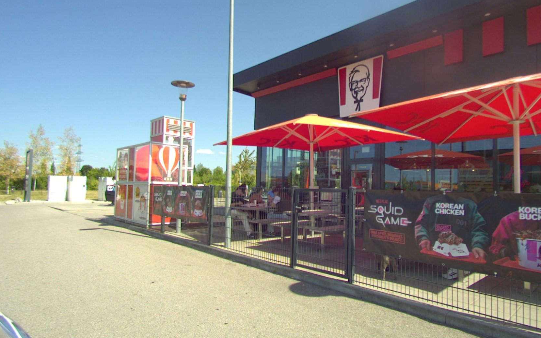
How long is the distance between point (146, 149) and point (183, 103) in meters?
3.58

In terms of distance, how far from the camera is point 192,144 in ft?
41.6

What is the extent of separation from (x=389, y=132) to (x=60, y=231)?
9.87m

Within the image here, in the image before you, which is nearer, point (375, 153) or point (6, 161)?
point (375, 153)

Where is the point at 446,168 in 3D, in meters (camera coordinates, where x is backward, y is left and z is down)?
(-15.51, -8.46, -0.03)

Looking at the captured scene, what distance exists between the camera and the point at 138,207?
10.1 metres

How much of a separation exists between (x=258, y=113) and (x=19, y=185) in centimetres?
4764

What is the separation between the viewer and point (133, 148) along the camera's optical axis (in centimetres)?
1052

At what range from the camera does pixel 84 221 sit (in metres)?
13.0

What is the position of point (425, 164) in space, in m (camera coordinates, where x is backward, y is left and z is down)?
(-15.55, -7.48, -0.23)

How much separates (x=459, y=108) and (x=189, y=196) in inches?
233

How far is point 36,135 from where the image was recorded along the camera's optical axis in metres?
45.2

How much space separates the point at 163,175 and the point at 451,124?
9.20 meters

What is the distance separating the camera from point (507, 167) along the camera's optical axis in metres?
8.67

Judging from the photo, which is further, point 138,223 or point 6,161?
point 6,161

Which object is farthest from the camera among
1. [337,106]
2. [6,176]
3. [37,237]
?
[6,176]

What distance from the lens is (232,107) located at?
7077 mm

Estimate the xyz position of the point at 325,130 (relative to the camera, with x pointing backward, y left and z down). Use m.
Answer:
(-8.09, -1.37, -0.93)

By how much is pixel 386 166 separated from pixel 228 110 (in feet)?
22.5

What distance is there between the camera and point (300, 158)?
36573 mm

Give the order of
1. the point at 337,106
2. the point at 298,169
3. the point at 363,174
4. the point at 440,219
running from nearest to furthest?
the point at 440,219 < the point at 337,106 < the point at 363,174 < the point at 298,169

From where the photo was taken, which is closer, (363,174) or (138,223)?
(138,223)

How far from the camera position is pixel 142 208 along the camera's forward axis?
990cm
